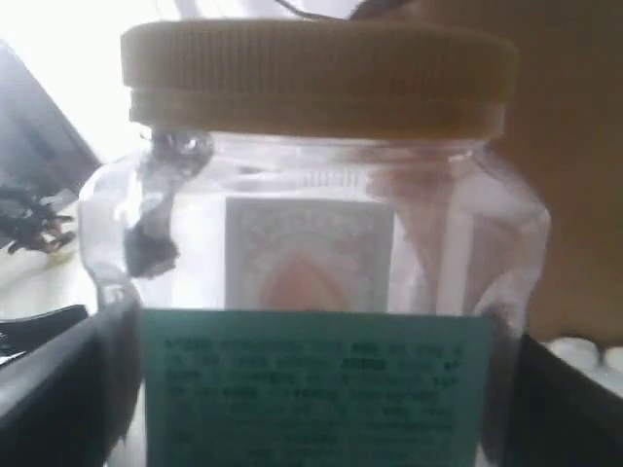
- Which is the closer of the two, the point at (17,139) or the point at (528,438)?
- Weighing the point at (17,139) against the point at (528,438) for camera distance, the nearer is the point at (528,438).
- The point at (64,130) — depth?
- The depth of the point at (64,130) is 2.069 m.
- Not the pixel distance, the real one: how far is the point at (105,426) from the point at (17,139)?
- The estimated distance from the point at (17,139) to the point at (105,426) is 2.570 m.
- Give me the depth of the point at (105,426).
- Seen from the camera, the point at (105,426) lies at a depth of 0.100 m.
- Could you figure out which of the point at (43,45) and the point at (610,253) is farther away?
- Of the point at (43,45) and the point at (610,253), the one with the larger depth is the point at (43,45).
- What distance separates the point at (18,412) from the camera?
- The estimated depth of the point at (18,412) from the camera is 0.070 m.
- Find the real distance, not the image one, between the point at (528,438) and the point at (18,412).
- Going straight from the point at (528,438) to the point at (18,412) covers 0.088 m.
